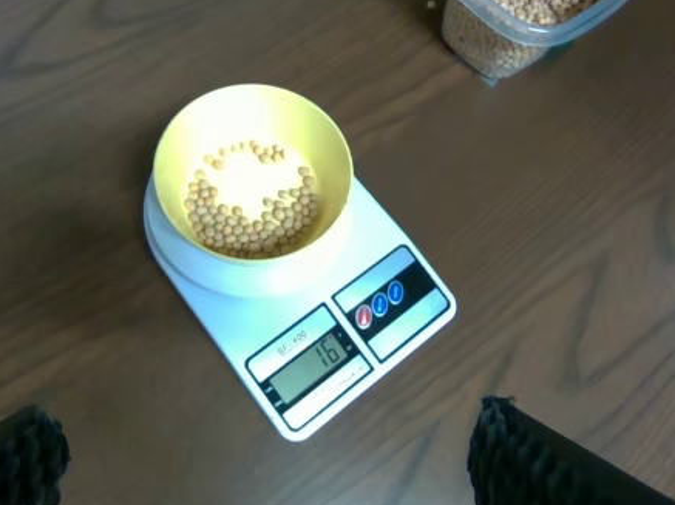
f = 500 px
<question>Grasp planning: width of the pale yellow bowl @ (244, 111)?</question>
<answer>117 mm.</answer>
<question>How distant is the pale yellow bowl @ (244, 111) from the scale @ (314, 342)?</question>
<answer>159 mm.</answer>
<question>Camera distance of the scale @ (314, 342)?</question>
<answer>332 mm.</answer>
